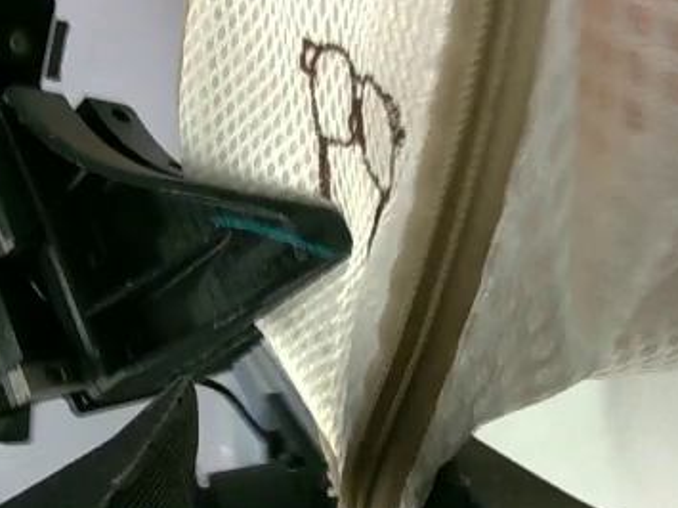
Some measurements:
Q: distance between pixel (575, 201) and pixel (482, 321)? Give it in mm. -> 21
From where this photo was taken, how far away is pixel (528, 310)? Give it in mm. -> 104
i need the depth for pixel (224, 304)
Give it in mm. -> 197
Work out how far pixel (249, 333) is from pixel (549, 319). Give it in mm. -> 125
